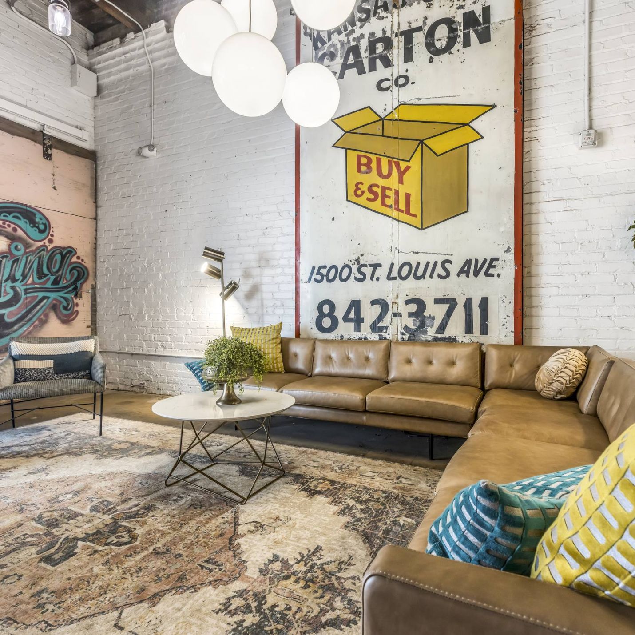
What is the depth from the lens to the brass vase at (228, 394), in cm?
257.8
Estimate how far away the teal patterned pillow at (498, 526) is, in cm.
77.1
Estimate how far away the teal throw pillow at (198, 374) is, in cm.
338.3
